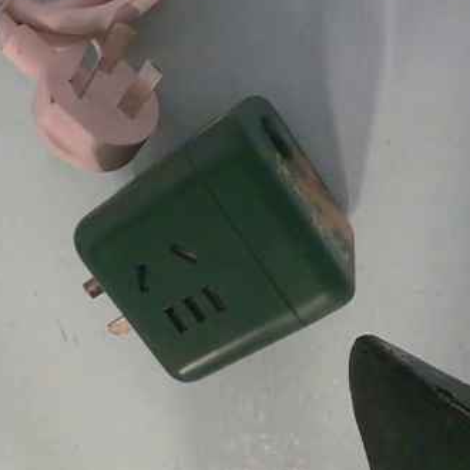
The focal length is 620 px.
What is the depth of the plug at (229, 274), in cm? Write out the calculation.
Real size ~ 5.5 cm
Opposite edges: (156, 164), (274, 341)
Apparent size = sqrt((274 - 156)**2 + (341 - 164)**2) = 213 px
Distance from the camera = focal length * real size / apparent size = 620 * 5.5 / 213 = 16.0 cm
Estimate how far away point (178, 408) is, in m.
0.247
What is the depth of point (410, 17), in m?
0.173
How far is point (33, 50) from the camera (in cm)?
18.1
